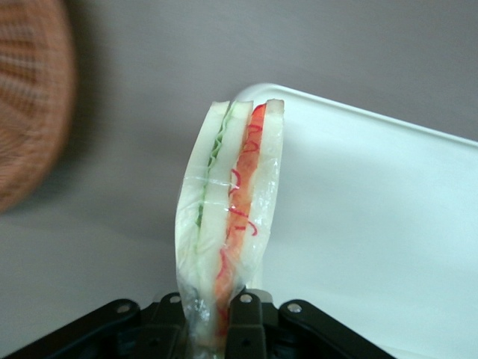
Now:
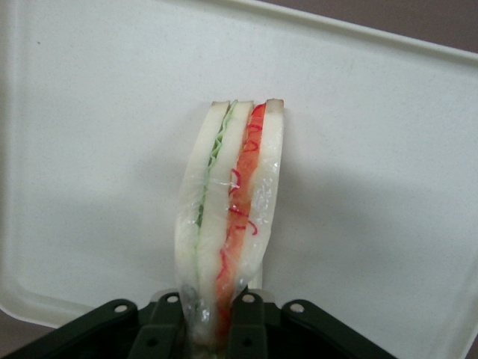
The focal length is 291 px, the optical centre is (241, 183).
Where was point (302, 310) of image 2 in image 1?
on the gripper
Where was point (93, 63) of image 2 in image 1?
[294, 154]
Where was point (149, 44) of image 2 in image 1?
[337, 144]
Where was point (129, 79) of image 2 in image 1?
[318, 166]
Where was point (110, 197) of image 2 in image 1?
[287, 242]
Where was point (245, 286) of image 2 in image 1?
on the gripper
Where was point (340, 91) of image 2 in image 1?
[465, 181]
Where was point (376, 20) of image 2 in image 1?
out of view
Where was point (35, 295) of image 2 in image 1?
hidden
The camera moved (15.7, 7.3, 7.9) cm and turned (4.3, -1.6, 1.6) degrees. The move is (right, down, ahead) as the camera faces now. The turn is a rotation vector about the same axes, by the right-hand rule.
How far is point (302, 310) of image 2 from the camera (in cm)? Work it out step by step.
In image 1: it moves with the camera, so can't triangulate
Depth by eye ≈ 10.7 cm
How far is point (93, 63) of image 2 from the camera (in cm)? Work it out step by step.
In image 1: (294, 154)
Lens distortion: small
Without the rotation = (294, 154) rotated by (-4.3, 1.6, -1.6) degrees = (302, 174)
Disparity in x = 302 - 93 = 209 px
Pixels from centre = 302 - 241 = 61 px
Depth = (focal length · move right - pixels from centre · move ahead) / disparity = (291 · 15.7 - 61 · 7.9) / 209 = (4568.7 - 481.9) / 209 = 4086.8 / 209 = 19.6 cm
